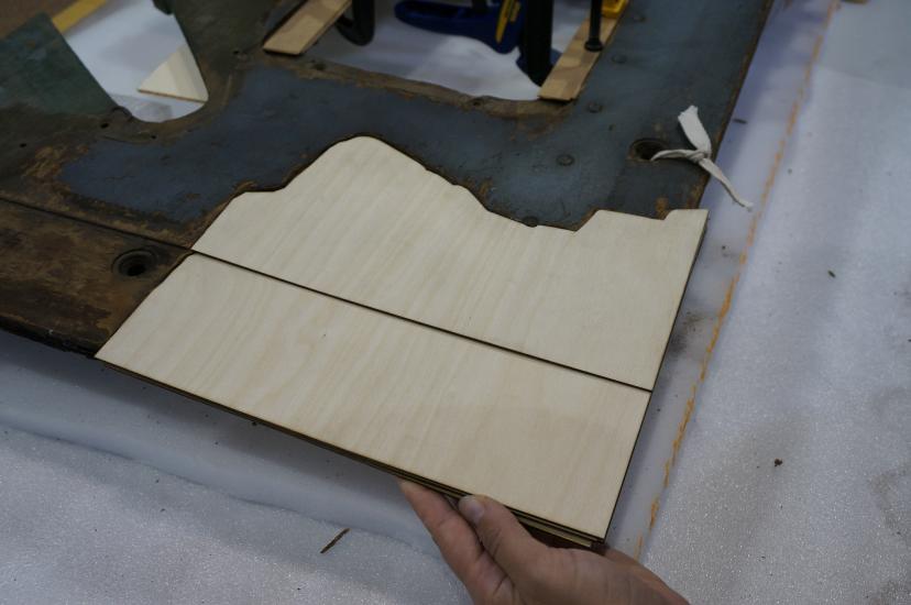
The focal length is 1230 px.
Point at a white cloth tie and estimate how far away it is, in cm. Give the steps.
Location: (700, 152)
Endpoints: (678, 117), (747, 208)
Span in the image = sqrt((747 - 678)**2 + (208 - 117)**2) = 114 px
Physical span ~ 8.0 cm
Distance from the camera = focal length * physical span / span in the image = 1230 * 8.0 / 114 = 86.3 cm
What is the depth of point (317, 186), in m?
0.861
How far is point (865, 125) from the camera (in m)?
1.052
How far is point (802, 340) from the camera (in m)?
0.891
